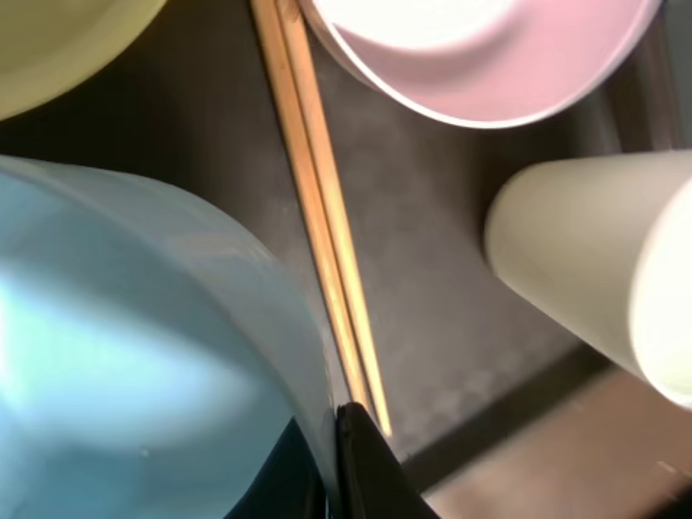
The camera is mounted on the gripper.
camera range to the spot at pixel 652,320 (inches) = 5
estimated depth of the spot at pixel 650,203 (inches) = 5
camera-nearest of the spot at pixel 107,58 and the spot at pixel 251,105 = spot at pixel 107,58
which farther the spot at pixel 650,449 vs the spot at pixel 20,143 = spot at pixel 650,449
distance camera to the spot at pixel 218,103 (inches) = 6
